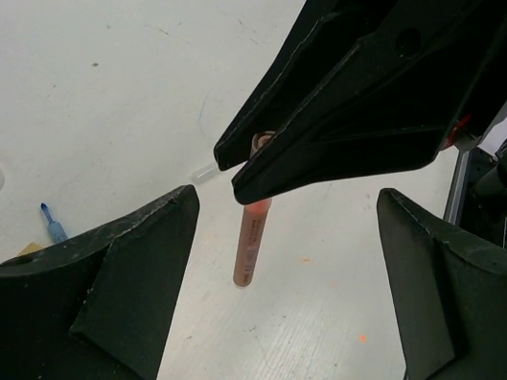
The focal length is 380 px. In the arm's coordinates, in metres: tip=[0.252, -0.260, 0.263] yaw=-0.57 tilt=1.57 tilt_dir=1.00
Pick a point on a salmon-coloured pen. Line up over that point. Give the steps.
Salmon-coloured pen: pixel (250, 247)
Going straight down, the gripper lands at: (285, 195)
Error right in the image ≈ -0.003 m
Error up in the image ≈ -0.001 m
Image right, in the arm's axes = (cos(yaw), sin(yaw)) = (cos(-0.57), sin(-0.57)) = (0.842, -0.540)
Image up, in the arm's axes = (-sin(yaw), cos(yaw)) = (0.540, 0.842)
Move = error right × image right + error up × image up = -0.003 × (0.842, -0.540) + (-0.001) × (0.540, 0.842) = (-0.003, 0.001) m
Target = tip + move = (0.252, -0.260) + (-0.003, 0.001) = (0.249, -0.259) m
Length of the move = √((-0.003)² + 0.001²) = 0.003 m
Lined up before the move (within 0.02 m)? 0.003 < 0.02, so yes
